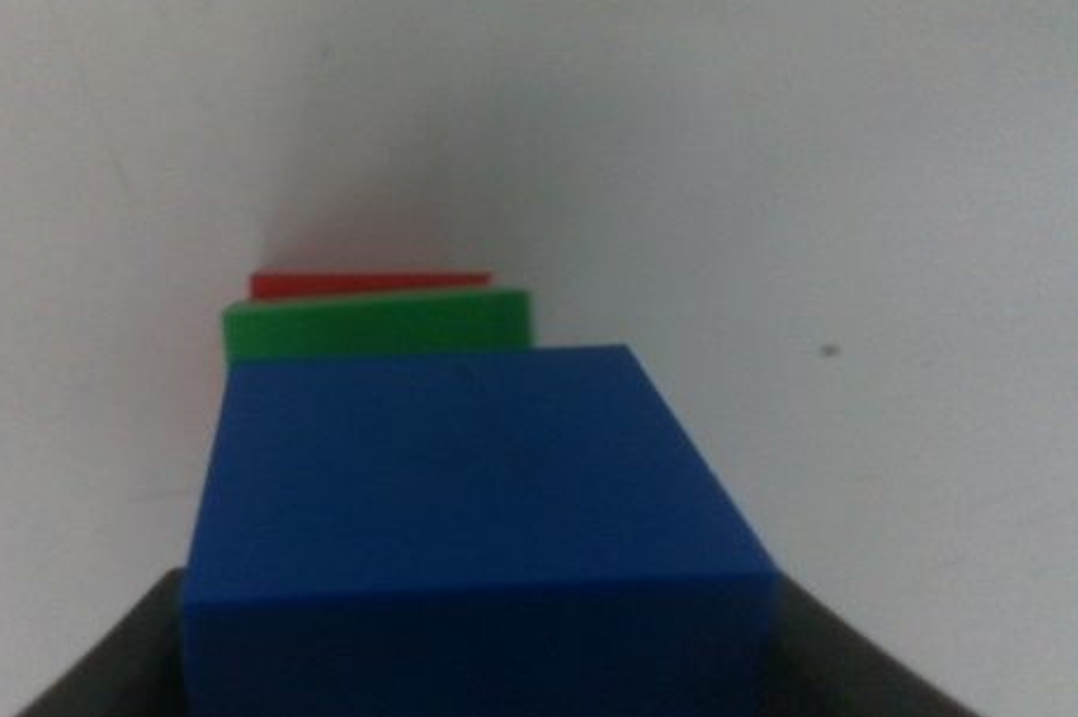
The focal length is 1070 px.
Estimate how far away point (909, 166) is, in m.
0.281
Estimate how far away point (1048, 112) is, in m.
0.284
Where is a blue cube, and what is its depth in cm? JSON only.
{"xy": [480, 588], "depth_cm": 10.6}
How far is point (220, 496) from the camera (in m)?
0.121
